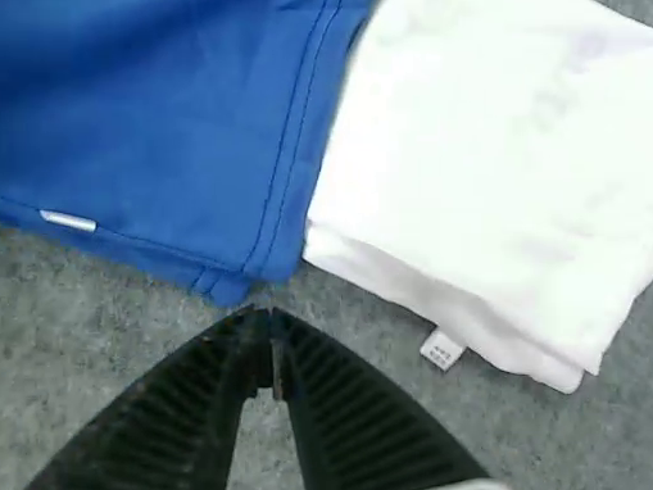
> Nearer to camera: the surface at column 470, row 423, or the surface at column 67, row 225? Use a full sentence.
Checking the surface at column 470, row 423 against the surface at column 67, row 225, the one with less depth is the surface at column 67, row 225.
> Which one is more distant from the lens: the surface at column 431, row 345 or the surface at column 227, row 412? Use a full sentence.
Of the surface at column 431, row 345 and the surface at column 227, row 412, the one sitting further away is the surface at column 431, row 345.
> What's the distance to the surface at column 382, row 270 from the camera position in mm? Use a full sentence.
The surface at column 382, row 270 sits 214 millimeters from the camera.
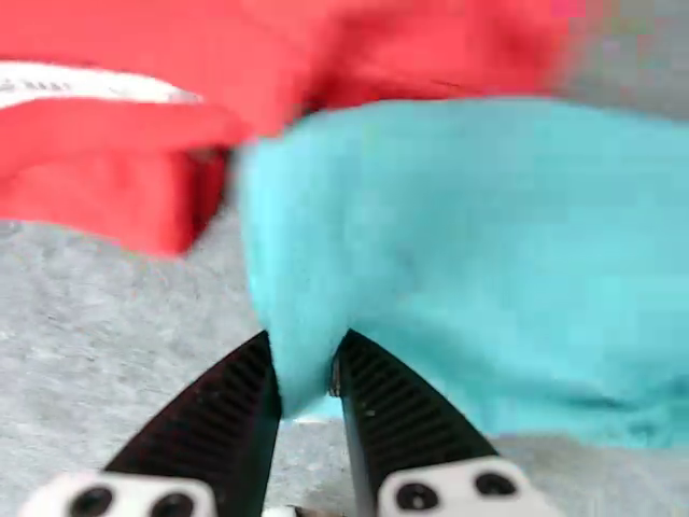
> Nearer to camera: the surface at column 311, row 448, or the surface at column 479, row 271? Use a full sentence.
Checking the surface at column 311, row 448 against the surface at column 479, row 271, the one with less depth is the surface at column 479, row 271.
> Which one is more distant from the lens: the surface at column 113, row 49 or the surface at column 565, row 293? Use a full sentence.
Of the surface at column 113, row 49 and the surface at column 565, row 293, the one sitting further away is the surface at column 565, row 293.
> What's the distance to the surface at column 473, row 113 from the camera position in mm? Use a full sentence.
The surface at column 473, row 113 sits 134 millimeters from the camera.
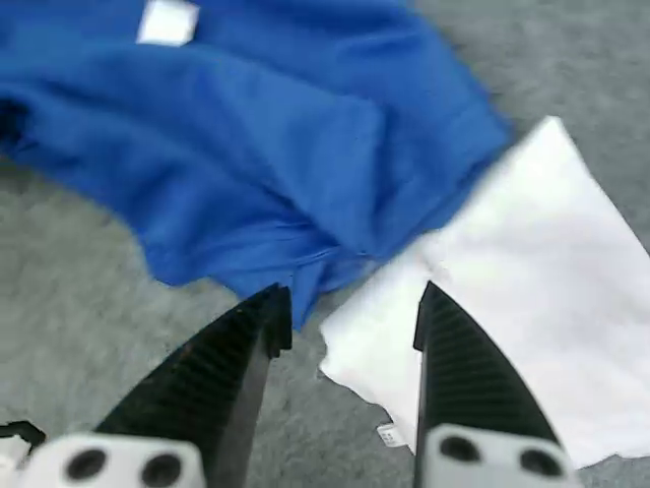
> Nearer to camera: the surface at column 328, row 53, or the surface at column 125, row 463? Use a full sentence.
Checking the surface at column 328, row 53 against the surface at column 125, row 463, the one with less depth is the surface at column 125, row 463.
> What's the distance to the surface at column 403, row 159 from the camera position in mm? Use a full sentence.
The surface at column 403, row 159 sits 184 millimeters from the camera.
